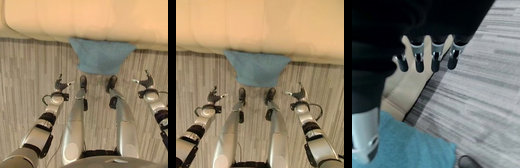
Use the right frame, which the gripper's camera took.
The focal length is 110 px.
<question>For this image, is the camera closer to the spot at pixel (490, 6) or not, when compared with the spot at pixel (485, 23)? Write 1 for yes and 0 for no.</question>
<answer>1</answer>
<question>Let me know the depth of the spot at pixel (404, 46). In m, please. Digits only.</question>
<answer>0.064</answer>
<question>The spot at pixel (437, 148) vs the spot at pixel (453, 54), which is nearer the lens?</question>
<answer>spot at pixel (453, 54)</answer>
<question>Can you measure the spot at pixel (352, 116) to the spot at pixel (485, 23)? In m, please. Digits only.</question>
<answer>0.883</answer>
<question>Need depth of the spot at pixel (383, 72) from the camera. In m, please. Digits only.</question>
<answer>0.057</answer>
